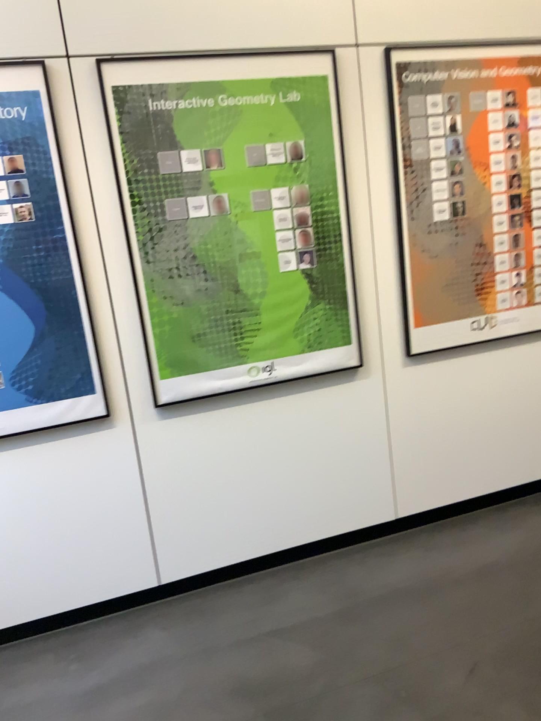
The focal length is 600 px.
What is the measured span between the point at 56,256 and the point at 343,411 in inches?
53.1

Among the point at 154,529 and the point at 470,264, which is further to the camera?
the point at 470,264

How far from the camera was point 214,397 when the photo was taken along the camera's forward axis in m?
2.46

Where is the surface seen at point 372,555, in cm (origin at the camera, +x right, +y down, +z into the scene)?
(45, 89, 265)

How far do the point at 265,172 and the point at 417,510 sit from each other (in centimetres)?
170

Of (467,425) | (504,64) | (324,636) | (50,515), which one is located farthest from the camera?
(467,425)

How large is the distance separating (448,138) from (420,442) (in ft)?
4.45

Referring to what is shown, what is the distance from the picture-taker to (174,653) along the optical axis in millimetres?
2172

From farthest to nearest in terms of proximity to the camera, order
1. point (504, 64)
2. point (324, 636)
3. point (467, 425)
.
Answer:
1. point (467, 425)
2. point (504, 64)
3. point (324, 636)

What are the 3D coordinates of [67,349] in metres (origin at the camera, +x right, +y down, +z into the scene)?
(-0.76, -0.01, 2.24)

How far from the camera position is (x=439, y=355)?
9.02 ft

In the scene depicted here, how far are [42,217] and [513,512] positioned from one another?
2434mm

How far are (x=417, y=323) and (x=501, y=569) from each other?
42.1 inches

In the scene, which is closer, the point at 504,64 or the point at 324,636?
the point at 324,636

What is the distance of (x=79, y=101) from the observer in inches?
83.9

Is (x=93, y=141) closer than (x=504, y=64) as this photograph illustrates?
Yes

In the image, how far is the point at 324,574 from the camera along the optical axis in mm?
2545

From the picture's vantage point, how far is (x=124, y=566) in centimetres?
247

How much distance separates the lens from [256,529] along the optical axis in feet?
8.61

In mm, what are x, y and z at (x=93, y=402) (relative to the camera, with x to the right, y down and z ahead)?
(-679, 193, 2307)

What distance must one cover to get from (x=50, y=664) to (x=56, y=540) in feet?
1.44

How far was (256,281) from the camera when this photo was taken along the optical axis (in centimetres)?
241

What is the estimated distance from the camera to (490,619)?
84.2 inches
